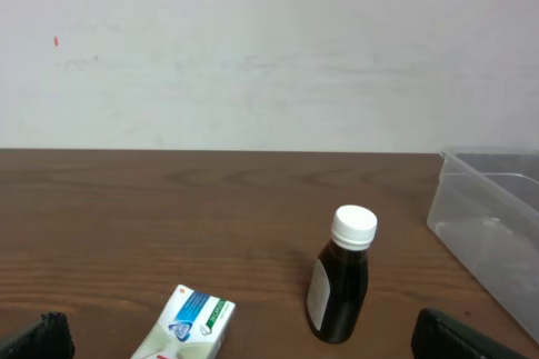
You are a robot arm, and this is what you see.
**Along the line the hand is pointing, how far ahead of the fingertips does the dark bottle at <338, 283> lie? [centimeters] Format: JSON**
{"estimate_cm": 14.2}

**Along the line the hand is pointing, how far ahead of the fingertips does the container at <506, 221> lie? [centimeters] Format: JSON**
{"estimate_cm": 21.1}

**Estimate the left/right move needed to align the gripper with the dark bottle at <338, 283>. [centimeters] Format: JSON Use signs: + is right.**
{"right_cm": 7.7}

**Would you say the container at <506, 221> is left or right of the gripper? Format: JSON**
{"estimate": "right"}

